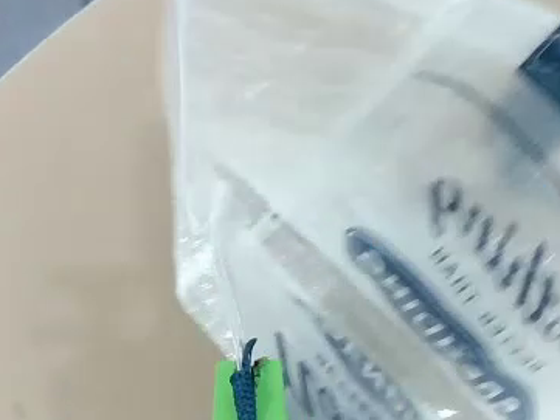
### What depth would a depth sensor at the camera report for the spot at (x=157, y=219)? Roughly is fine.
0.37 m.

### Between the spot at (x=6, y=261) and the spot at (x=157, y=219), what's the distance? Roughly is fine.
0.11 m.

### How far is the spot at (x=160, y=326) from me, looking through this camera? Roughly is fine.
0.36 m.

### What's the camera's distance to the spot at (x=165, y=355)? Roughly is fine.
0.36 m.

